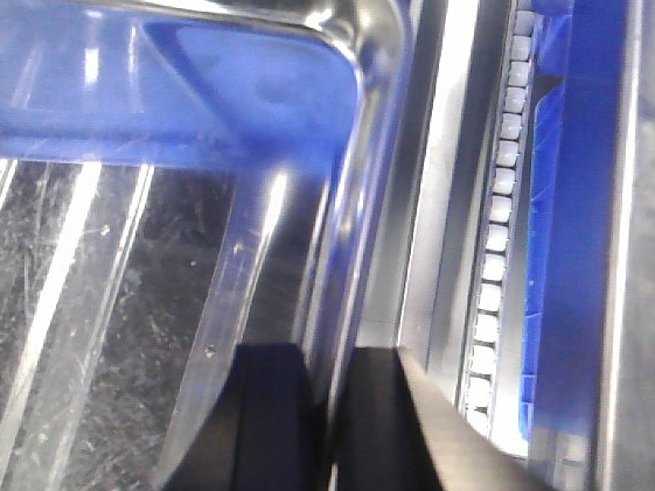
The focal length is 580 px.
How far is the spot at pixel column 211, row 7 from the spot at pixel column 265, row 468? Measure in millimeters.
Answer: 136
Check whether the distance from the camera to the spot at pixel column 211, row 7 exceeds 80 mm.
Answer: yes
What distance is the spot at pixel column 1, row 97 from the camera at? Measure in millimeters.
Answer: 215
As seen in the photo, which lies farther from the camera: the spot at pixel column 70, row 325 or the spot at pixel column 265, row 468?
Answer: spot at pixel column 70, row 325
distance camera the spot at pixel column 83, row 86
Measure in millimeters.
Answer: 204
